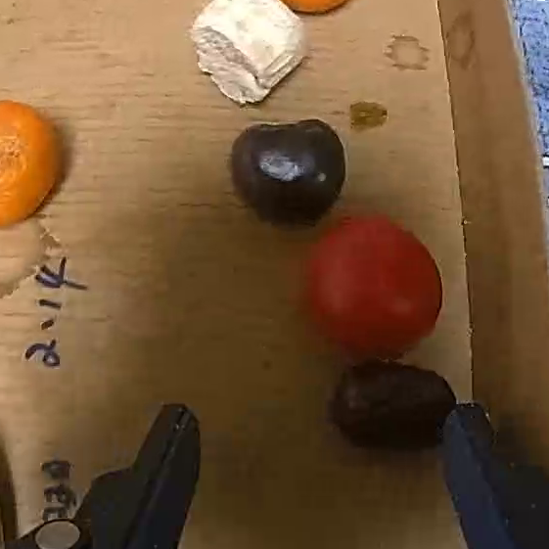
Operator: In terms of the image's left and right, which way does the dark plum go to reach the box at [497, 111]?
Options: left | right
Robot: right
Operator: Is the box at [497, 111] positioned on the right or on the left of the dark date, as seen in the image?
Options: right | left
Robot: right
Operator: If the box at [497, 111] were picked up and set down at the tomato at [374, 284], which way would it have moved across the image: left or right?
Options: left | right
Robot: left
Operator: I need to know whether the dark plum is too wide for fingers that open to 0.4 inches. Is it?
Options: Yes | No
Robot: Yes
